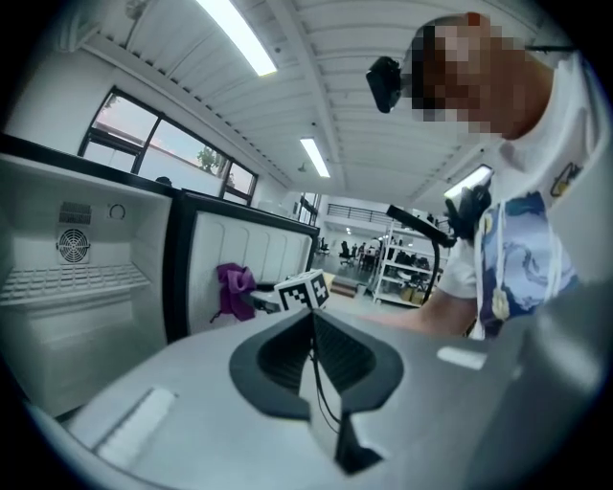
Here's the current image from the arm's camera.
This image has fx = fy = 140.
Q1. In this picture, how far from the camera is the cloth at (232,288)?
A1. 26.7 centimeters

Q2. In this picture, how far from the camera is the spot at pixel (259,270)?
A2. 34.1 centimeters

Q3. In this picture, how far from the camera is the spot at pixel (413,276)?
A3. 292.3 centimeters

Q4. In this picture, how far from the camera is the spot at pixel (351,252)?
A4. 421.8 centimeters

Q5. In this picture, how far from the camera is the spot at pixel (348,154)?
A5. 227.9 centimeters

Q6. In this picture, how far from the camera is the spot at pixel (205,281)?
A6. 25.3 centimeters

